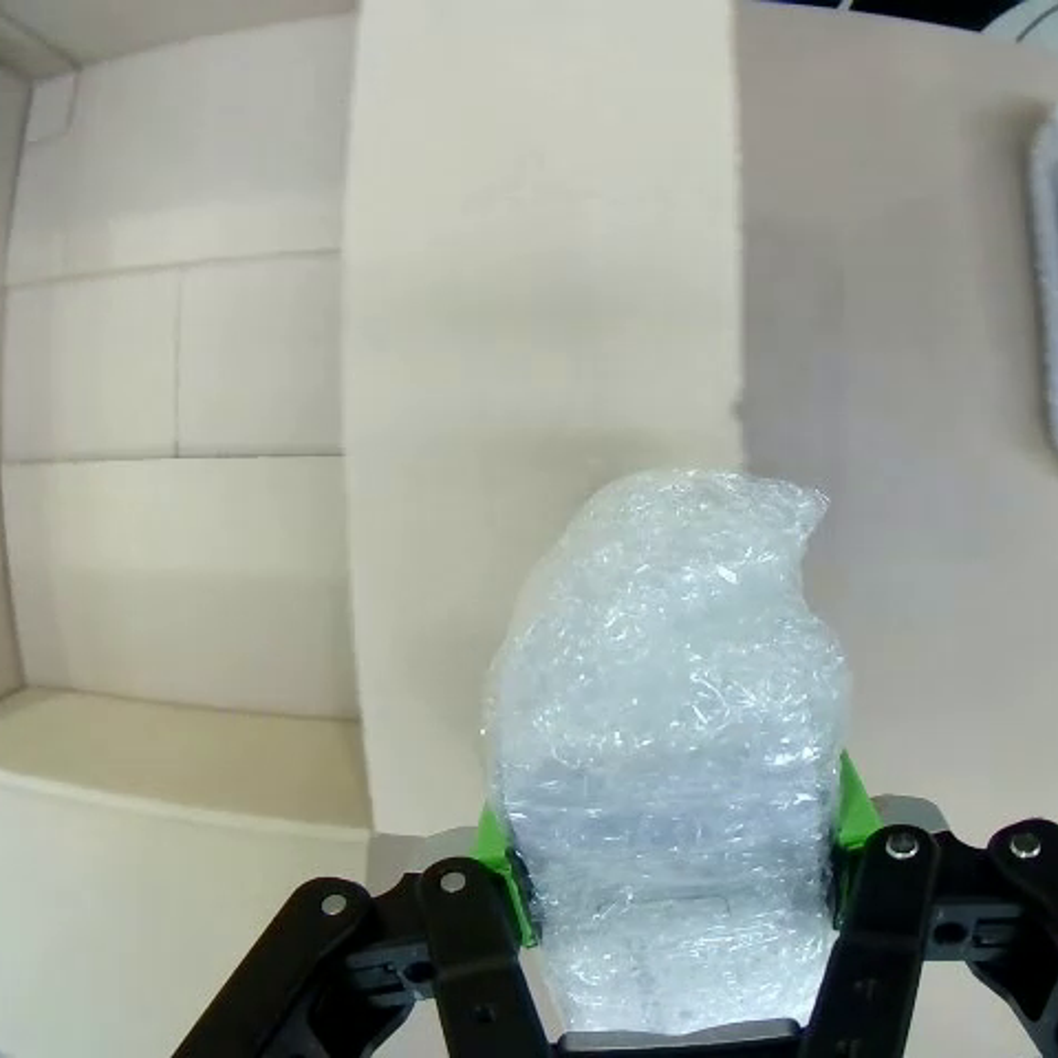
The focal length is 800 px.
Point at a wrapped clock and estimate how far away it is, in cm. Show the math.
Position in the image: (673, 686)
Opposite edges: (488, 751), (840, 751)
Span in the image = 840 - 488 = 352 px
Real span ~ 5.0 cm
Distance from the camera = focal length * real span / span in the image = 800 * 5.0 / 352 = 11.4 cm
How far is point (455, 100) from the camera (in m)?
0.22
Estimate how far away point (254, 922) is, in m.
0.25
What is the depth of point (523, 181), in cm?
22.0
